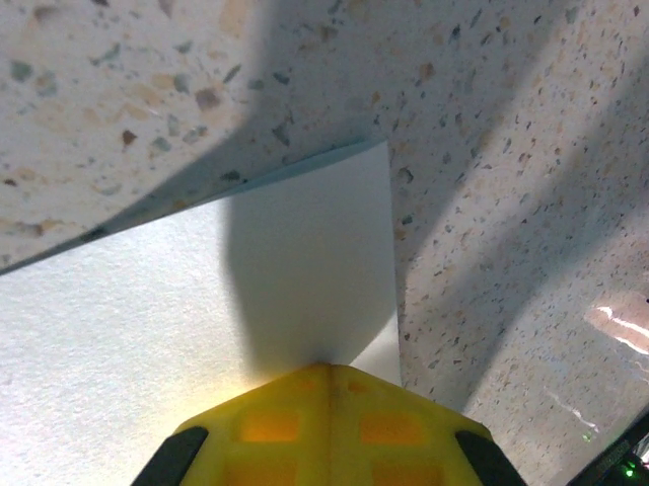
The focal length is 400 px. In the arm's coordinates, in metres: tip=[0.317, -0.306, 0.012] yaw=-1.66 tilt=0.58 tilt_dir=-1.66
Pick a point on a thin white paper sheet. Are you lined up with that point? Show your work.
Thin white paper sheet: at (152, 304)
Spot straight below the gripper: (326, 383)
Offset right in the picture: about -0.032 m
Offset up in the picture: about 0.036 m
Picture right, in the arm's axes = (cos(yaw), sin(yaw)) = (cos(-1.66), sin(-1.66)) = (-0.089, -0.996)
Picture up, in the arm's axes = (-sin(yaw), cos(yaw)) = (0.996, -0.089)
Move = offset right * picture right + offset up * picture up = -0.032 * (-0.089, -0.996) + 0.036 * (0.996, -0.089) = (0.039, 0.029) m
New position = tip + move = (0.317, -0.306) + (0.039, 0.029) = (0.356, -0.277) m
Length of the move = sqrt(0.039^2 + 0.029^2) = 0.049 m
Lined up (within 0.02 m)? 0.049 >= 0.02, so no
